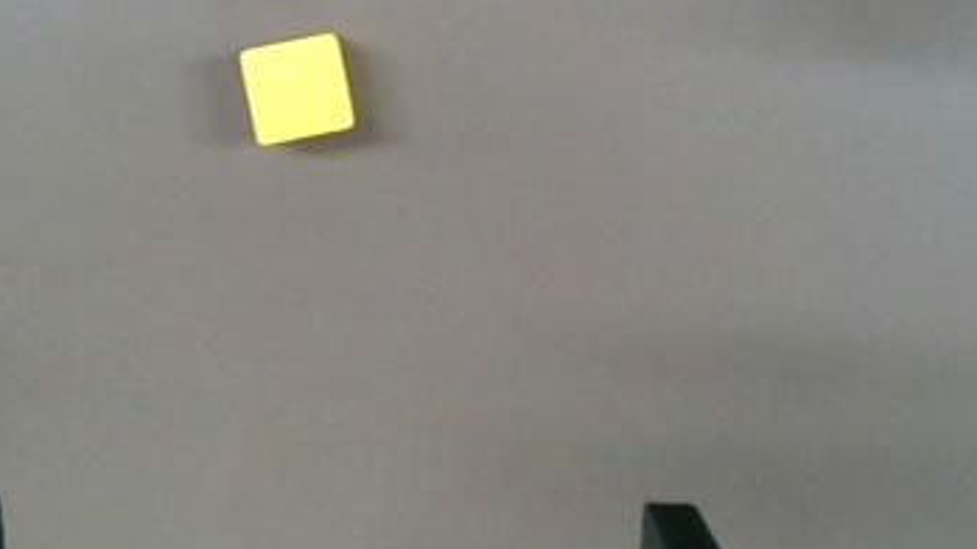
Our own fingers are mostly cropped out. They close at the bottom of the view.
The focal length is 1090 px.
[INFO] Euclidean distance to the yellow block from fingertips: 403 mm
